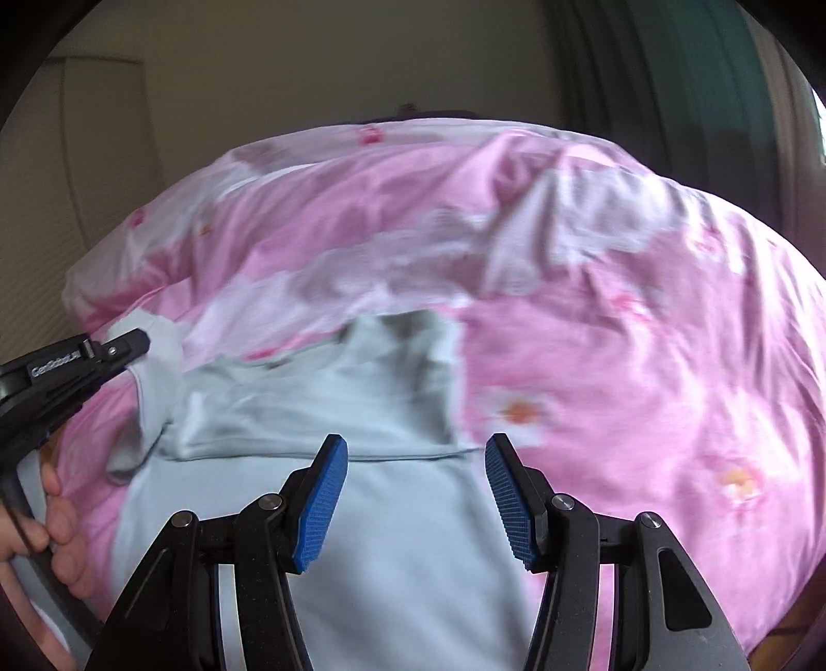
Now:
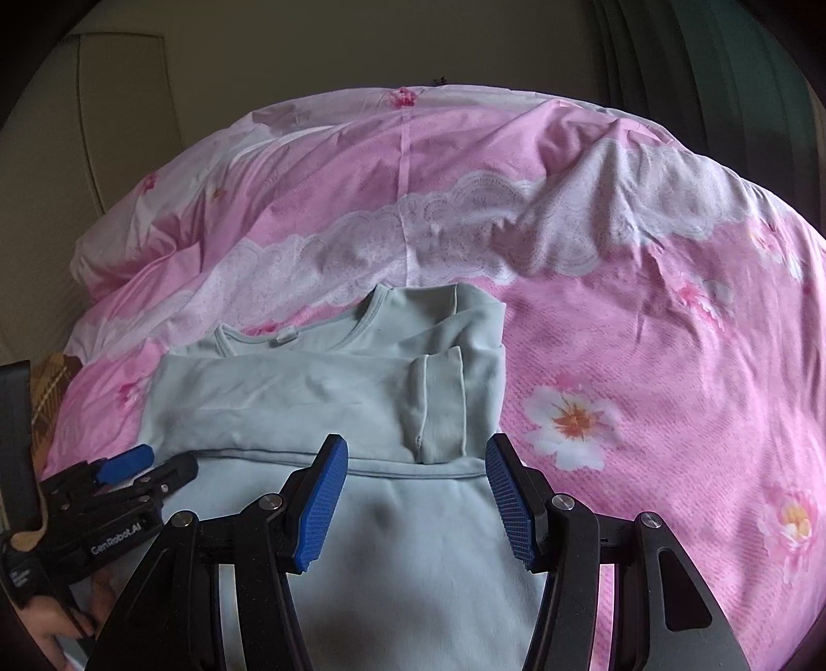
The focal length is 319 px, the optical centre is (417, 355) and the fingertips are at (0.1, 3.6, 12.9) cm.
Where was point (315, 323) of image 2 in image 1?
[304, 347]
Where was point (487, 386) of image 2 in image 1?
[446, 389]
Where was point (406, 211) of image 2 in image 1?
[377, 247]
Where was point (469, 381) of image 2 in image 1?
[432, 386]
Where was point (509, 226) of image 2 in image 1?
[464, 257]
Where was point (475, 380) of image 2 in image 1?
[437, 385]
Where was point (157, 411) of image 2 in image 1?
[165, 428]
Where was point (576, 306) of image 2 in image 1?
[521, 321]
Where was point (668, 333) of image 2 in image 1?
[601, 336]
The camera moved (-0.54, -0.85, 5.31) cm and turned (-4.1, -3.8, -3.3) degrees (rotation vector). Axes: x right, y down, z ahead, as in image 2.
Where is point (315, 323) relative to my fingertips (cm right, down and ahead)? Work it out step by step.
In image 1: (304, 347)
Lens distortion: too large to triangulate
Estimated depth ≈ 27.1 cm
Right of the camera ≈ -9.0 cm
Down from the camera ≈ -2.8 cm
Offset = (right, down, depth) - fingertips = (-9.0, -2.8, 27.1) - (0.1, 3.6, 12.9) = (-9.1, -6.4, 14.2) cm
Between the fingers? no
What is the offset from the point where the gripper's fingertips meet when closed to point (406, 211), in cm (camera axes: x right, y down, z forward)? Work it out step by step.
In image 1: (377, 247)
Lens distortion: too large to triangulate
Estimated depth ≈ 30.1 cm
Right of the camera ≈ -1.2 cm
Down from the camera ≈ -14.6 cm
Offset = (right, down, depth) - fingertips = (-1.2, -14.6, 30.1) - (0.1, 3.6, 12.9) = (-1.3, -18.2, 17.2) cm
Between the fingers? no
